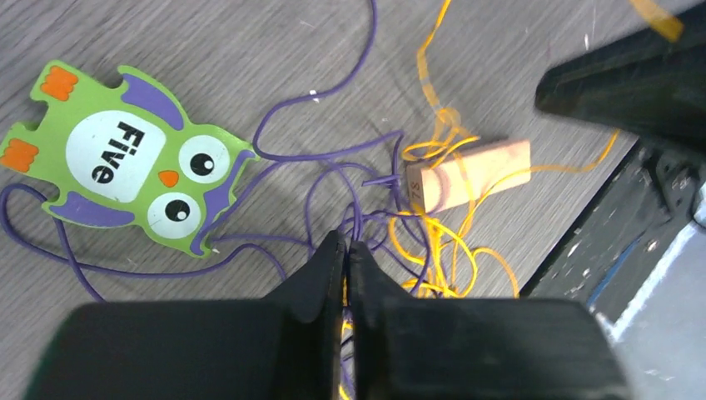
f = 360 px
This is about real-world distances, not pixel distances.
### How far is the spot at pixel (534, 165) from the spot at pixel (555, 232)?
Close to 5.6 centimeters.

### Report the depth value at the spot at pixel (534, 165).
That's 22.9 centimeters.

### Along the viewing direction, how far away is the spot at pixel (555, 232)?
25.1 centimeters, roughly.

